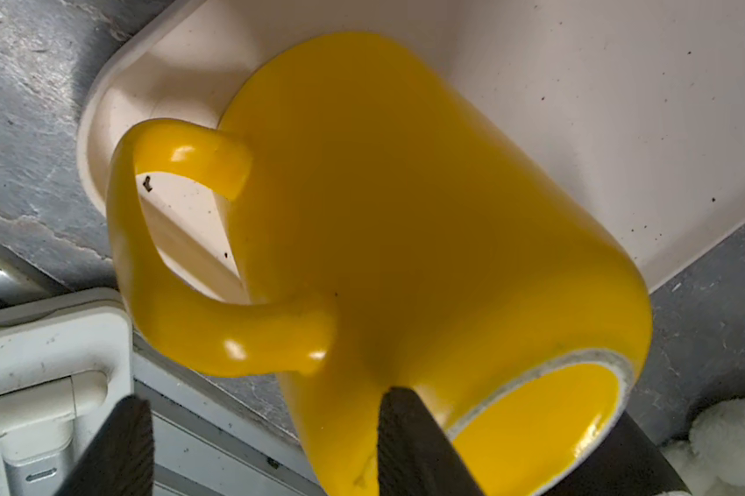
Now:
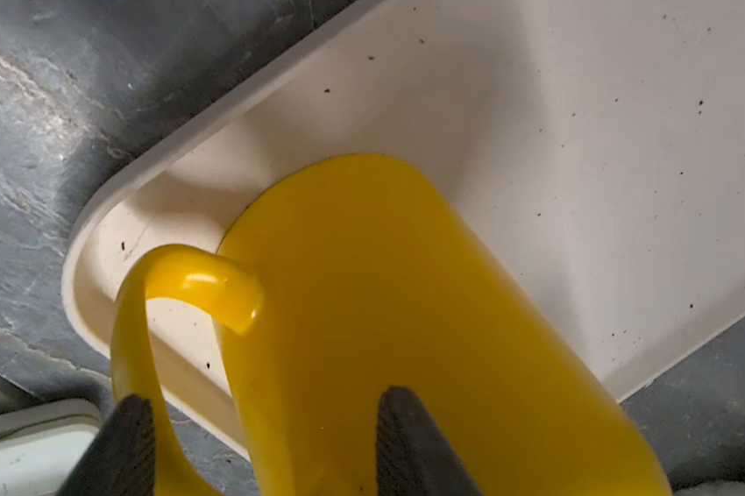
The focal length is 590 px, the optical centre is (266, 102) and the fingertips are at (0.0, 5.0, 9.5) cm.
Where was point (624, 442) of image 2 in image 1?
[605, 239]
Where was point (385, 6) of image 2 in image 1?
out of view
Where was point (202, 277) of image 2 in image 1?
[192, 148]
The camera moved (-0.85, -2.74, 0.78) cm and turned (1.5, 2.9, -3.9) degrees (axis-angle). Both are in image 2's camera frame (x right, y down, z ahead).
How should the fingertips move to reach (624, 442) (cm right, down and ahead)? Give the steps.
In image 1: (605, 239)
Lens distortion: small
With the camera's turn undone = (605, 239) rotated by (-1.5, -2.9, 3.9) degrees = (558, 273)
Parallax in y = 273 − 442 = -169 px
Pixels from centre = 273 − 102 = 171 px
Depth = (focal length × move down − pixels from centre × move ahead) ÷ parallax = (590 × (-2.74) − 171 × 0.78) ÷ (-169) = (-1616.6 − 133.38) ÷ (-169) = -1749.98 ÷ (-169) = 10.4 cm
Right of the camera ≈ 6.3 cm
Down from the camera ≈ 5.6 cm
From the fingertips = (right, down, depth) − fingertips = (6.3, 5.6, 10.4) − (0.0, 5.0, 9.5) = (6.3, 0.6, 0.9) cm
Between the fingers? no
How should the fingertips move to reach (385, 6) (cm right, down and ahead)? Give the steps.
In image 1: out of view, so can't triangulate
Depth by eye ≈ 13.8 cm
Right of the camera = (x − centre x) × depth ÷ focal length = (385 − 266) × 13.8 ÷ 590 = 2.8 cm
Down from the camera = (y − centre y) × depth ÷ focal length = (6 − 102) × 13.8 ÷ 590 = -2.2 cm
From the fingertips = (right, down, depth) − fingertips = (2.8, -2.2, 13.8) − (0.0, 5.0, 9.5) = (2.8, -7.2, 4.3) cm
Between the fingers? no
